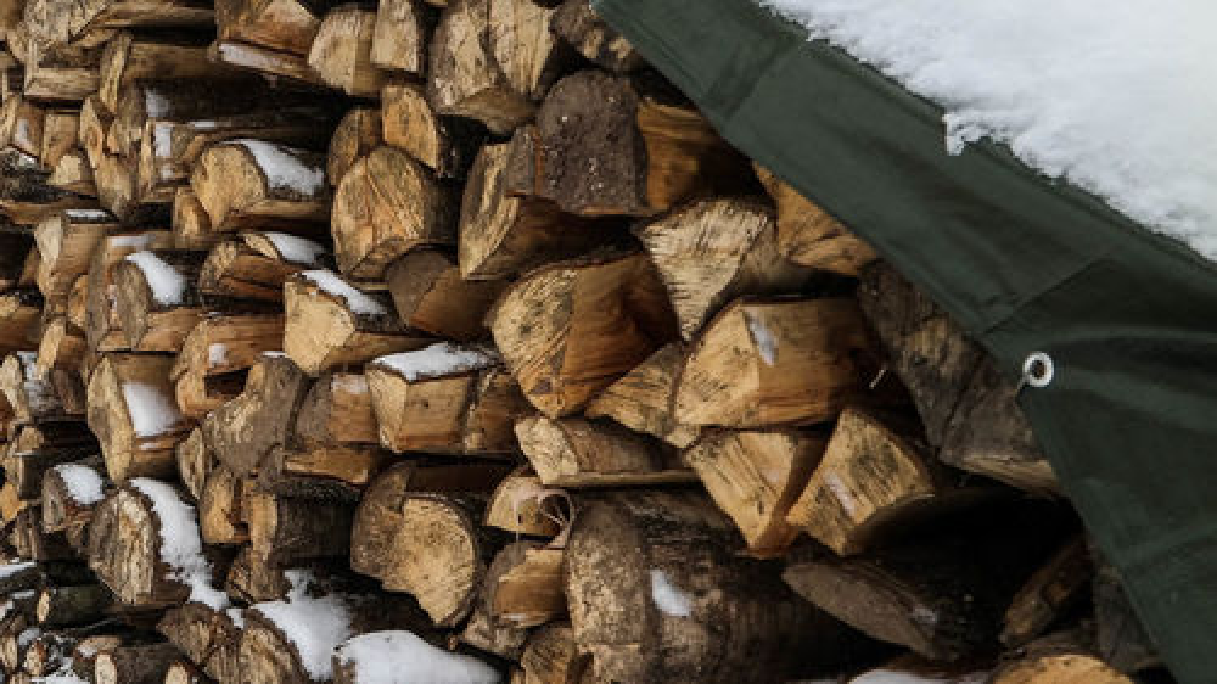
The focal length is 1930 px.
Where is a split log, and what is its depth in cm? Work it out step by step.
Pixel: (685, 597)
Opposite edges: (568, 546), (840, 663)
Span in the image = √((840 - 568)² + (663 - 546)²) = 296 px
Actual span ≈ 26.1 cm
Depth = focal length × actual span / span in the image = 1930 × 26.1 / 296 = 170.2 cm
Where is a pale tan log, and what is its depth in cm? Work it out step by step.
Pixel: (775, 363)
Opposite edges: (677, 393), (867, 337)
Span in the image = √((867 - 677)² + (393 - 337)²) = 198 px
Actual span ≈ 16.3 cm
Depth = focal length × actual span / span in the image = 1930 × 16.3 / 198 = 158.9 cm
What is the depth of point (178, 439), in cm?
243.2
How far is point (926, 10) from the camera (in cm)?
133.2
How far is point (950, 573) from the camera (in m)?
1.54
